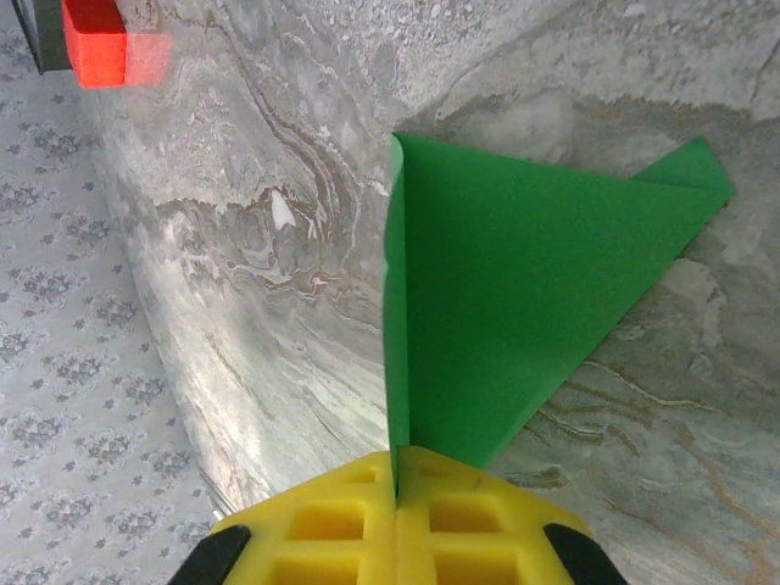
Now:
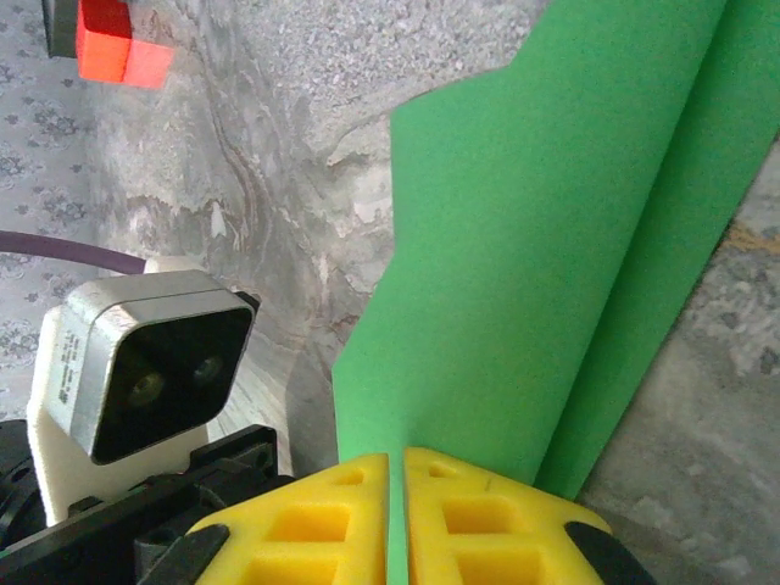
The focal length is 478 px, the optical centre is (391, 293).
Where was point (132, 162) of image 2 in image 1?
[154, 167]
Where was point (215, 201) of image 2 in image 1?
[273, 190]
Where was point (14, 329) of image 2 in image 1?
[70, 358]
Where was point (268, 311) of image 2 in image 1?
[371, 298]
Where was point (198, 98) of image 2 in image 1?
[228, 79]
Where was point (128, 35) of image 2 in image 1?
[121, 29]
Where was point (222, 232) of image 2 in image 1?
[289, 221]
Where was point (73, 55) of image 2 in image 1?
[65, 65]
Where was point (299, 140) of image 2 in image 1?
[387, 98]
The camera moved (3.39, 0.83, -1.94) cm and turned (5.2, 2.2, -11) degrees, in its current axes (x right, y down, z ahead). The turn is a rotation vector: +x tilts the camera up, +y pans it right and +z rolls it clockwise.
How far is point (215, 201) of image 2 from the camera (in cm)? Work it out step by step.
Match in image 1: (273, 190)
Lens distortion: small
With the camera's turn undone = (273, 190) rotated by (-5.2, -2.2, 11) degrees = (273, 212)
Shift in x = 273 − 215 = 58 px
Pixels from centre = 273 − 391 = -118 px
Depth = (focal length × move right − pixels from centre × move ahead) / shift = (478 × 3.39 − (-118) × (-1.94)) / 58 = (1620.42 − 228.92) / 58 = 1391.5 / 58 = 24.0 cm
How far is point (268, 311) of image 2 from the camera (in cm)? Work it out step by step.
Match in image 1: (371, 298)
Lens distortion: small
With the camera's turn undone = (371, 298) rotated by (-5.2, -2.2, 11) degrees = (348, 336)
Shift in x = 348 − 268 = 80 px
Pixels from centre = 348 − 391 = -43 px
Depth = (focal length × move right − pixels from centre × move ahead) / shift = (478 × 3.39 − (-43) × (-1.94)) / 80 = (1620.42 − 83.42) / 80 = 1537 / 80 = 19.2 cm
